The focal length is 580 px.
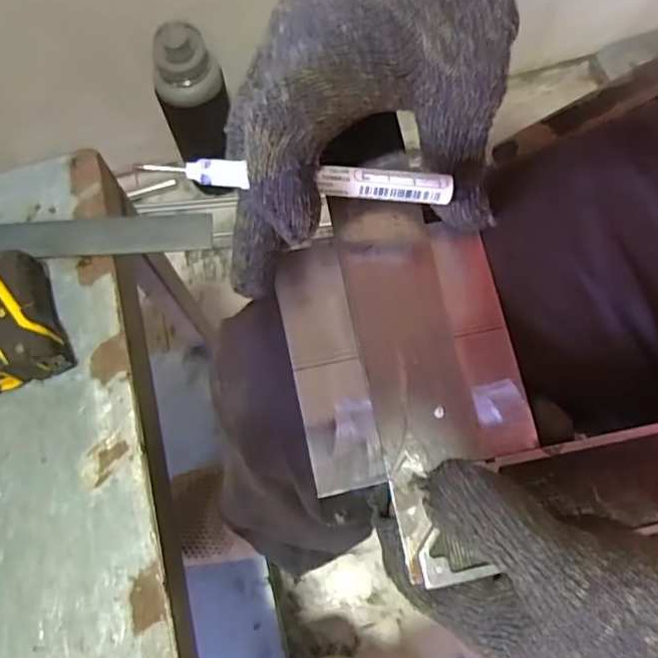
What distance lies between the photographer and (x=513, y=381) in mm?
262

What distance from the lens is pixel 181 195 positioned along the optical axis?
1006 millimetres

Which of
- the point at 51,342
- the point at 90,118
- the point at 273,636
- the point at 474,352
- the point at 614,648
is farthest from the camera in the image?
the point at 90,118

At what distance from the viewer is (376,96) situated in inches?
8.71

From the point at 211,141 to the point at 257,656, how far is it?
0.672 m

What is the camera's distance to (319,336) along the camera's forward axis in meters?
0.259

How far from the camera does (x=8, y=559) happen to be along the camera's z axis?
0.306 meters

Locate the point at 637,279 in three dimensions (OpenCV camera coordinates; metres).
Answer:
(0.155, -0.024, 0.295)

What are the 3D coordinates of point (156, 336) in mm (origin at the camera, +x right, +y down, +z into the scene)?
(-275, 13, 920)

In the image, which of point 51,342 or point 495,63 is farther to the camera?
point 51,342

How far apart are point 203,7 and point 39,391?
0.638 meters

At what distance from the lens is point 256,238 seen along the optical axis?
0.247 meters

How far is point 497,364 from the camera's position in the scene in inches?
10.37

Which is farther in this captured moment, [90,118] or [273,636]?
[90,118]

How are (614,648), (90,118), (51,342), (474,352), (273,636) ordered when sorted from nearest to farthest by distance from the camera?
(614,648), (474,352), (51,342), (273,636), (90,118)

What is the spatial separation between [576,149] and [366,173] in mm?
139

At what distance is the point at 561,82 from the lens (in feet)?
3.498

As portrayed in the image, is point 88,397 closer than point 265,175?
No

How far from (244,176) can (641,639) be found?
21.9 centimetres

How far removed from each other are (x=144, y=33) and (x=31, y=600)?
743mm

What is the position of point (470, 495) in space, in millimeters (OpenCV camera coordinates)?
(56, 65, 223)

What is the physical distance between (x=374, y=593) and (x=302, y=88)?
74.5 centimetres

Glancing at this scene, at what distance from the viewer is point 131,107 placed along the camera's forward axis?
894 millimetres
